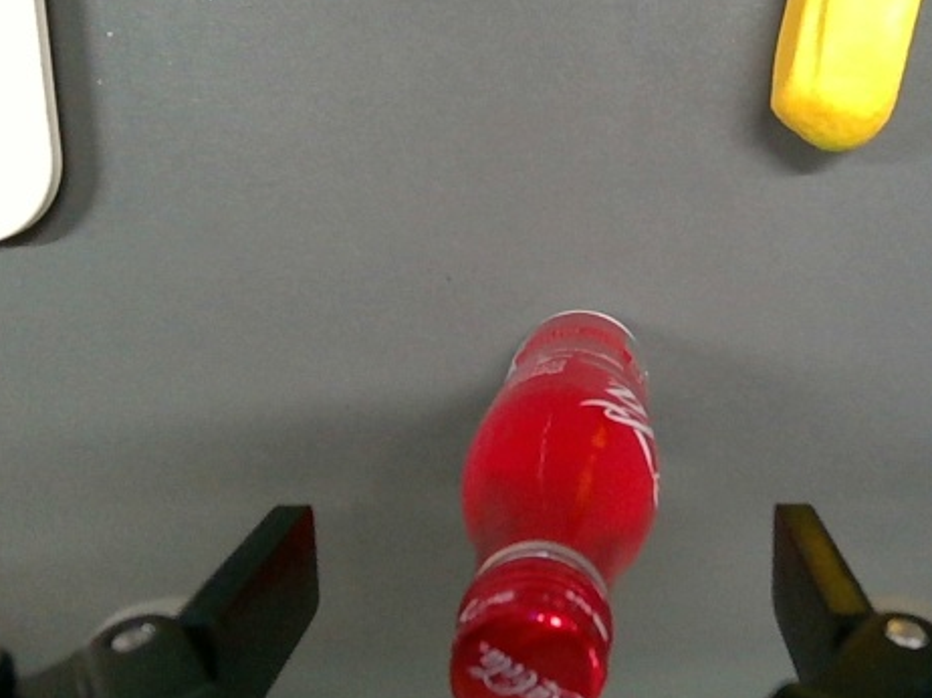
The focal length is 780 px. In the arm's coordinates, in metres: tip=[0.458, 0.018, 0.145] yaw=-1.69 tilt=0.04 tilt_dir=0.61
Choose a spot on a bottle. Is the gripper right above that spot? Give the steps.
Bottle: pixel (557, 523)
Going straight down, the gripper lands at: (535, 519)
Error right in the image: about 0.004 m
Error up in the image: about -0.002 m
Image right, in the arm's axes = (cos(yaw), sin(yaw)) = (cos(-1.69), sin(-1.69)) = (-0.119, -0.993)
Image up, in the arm's axes = (-sin(yaw), cos(yaw)) = (0.993, -0.119)
Move = error right * image right + error up * image up = 0.004 * (-0.119, -0.993) + (-0.002) * (0.993, -0.119) = (-0.002, -0.004) m
New position = tip + move = (0.458, 0.018) + (-0.002, -0.004) = (0.456, 0.014) m
Length of the move = sqrt((-0.002)^2 + (-0.004)^2) = 0.004 m
Lined up (within 0.02 m)? 0.004 < 0.02, so yes
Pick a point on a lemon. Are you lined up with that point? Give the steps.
Lemon: pixel (850, 25)
Going straight down, the gripper lands at: (535, 519)
Error right in the image: about 0.093 m
Error up in the image: about 0.115 m
Image right, in the arm's axes = (cos(yaw), sin(yaw)) = (cos(-1.69), sin(-1.69)) = (-0.119, -0.993)
Image up, in the arm's axes = (-sin(yaw), cos(yaw)) = (0.993, -0.119)
Move = error right * image right + error up * image up = 0.093 * (-0.119, -0.993) + 0.115 * (0.993, -0.119) = (0.103, -0.106) m
New position = tip + move = (0.458, 0.018) + (0.103, -0.106) = (0.561, -0.088) m
Length of the move = sqrt(0.103^2 + (-0.106)^2) = 0.148 m
Lined up (within 0.02 m)? 0.148 >= 0.02, so no
